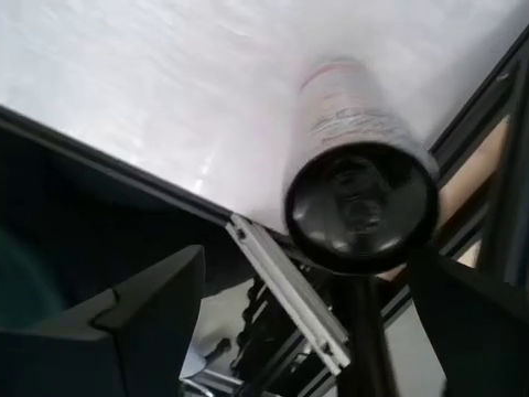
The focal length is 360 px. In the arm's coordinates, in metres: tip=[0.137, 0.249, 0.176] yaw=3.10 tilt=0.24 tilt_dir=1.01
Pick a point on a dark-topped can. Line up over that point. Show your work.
Dark-topped can: at (360, 204)
Going straight down, the gripper lands at: (315, 226)
Gap right in the image ≈ 0.015 m
Gap up in the image ≈ 0.009 m
Image right, in the arm's axes = (cos(yaw), sin(yaw)) = (cos(3.10), sin(3.10)) = (-0.999, 0.042)
Image up, in the arm's axes = (-sin(yaw), cos(yaw)) = (-0.042, -0.999)
Move = gap right × image right + gap up × image up = 0.015 × (-0.999, 0.042) + 0.009 × (-0.042, -0.999) = (-0.015, -0.008) m
New position = tip + move = (0.137, 0.249) + (-0.015, -0.008) = (0.122, 0.241) m
Length of the move = √((-0.015)² + (-0.008)²) = 0.017 m
Lined up before the move (within 0.02 m)? 0.017 < 0.02, so yes
